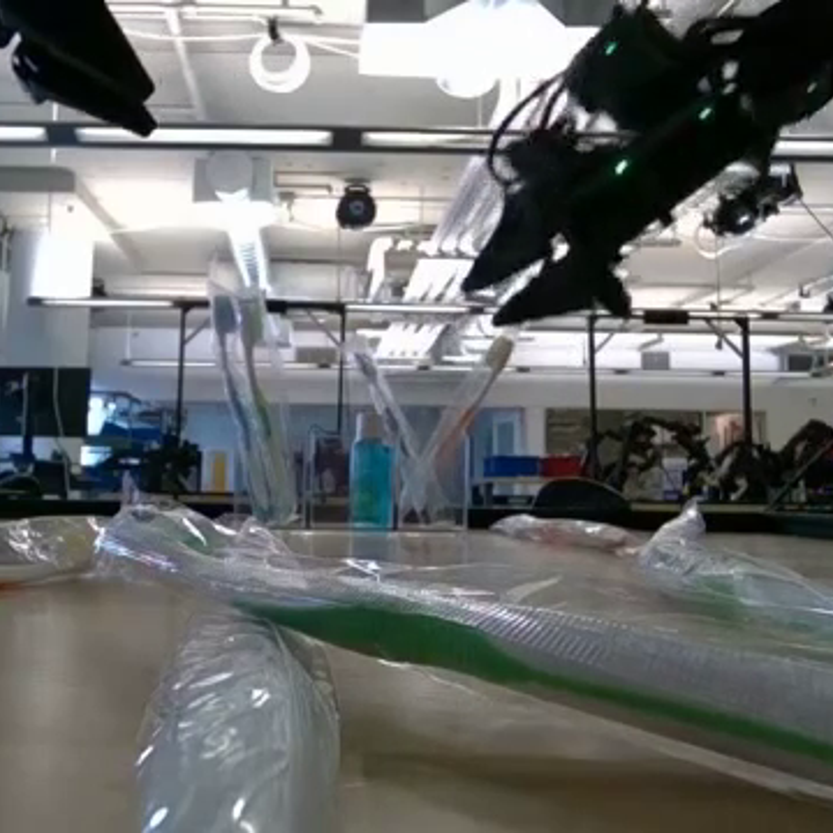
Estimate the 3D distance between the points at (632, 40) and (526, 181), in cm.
15.5
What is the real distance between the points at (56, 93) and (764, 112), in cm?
45.4
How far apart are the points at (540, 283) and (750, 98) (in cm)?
17.9
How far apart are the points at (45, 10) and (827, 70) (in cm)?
46.3
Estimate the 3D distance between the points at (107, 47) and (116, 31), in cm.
0.9
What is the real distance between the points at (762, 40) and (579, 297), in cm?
19.2
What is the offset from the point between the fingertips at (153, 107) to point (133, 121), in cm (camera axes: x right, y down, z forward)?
-1.7, -0.1, 2.2
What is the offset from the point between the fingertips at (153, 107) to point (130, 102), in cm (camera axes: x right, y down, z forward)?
-1.8, -1.2, 2.2
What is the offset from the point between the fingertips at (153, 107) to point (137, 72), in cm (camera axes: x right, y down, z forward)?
-0.2, -0.5, -3.1
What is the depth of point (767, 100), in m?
0.485
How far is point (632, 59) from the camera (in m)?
0.527
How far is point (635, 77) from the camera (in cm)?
52.3
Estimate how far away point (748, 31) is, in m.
0.473
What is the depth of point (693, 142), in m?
0.501
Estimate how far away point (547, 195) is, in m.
0.474
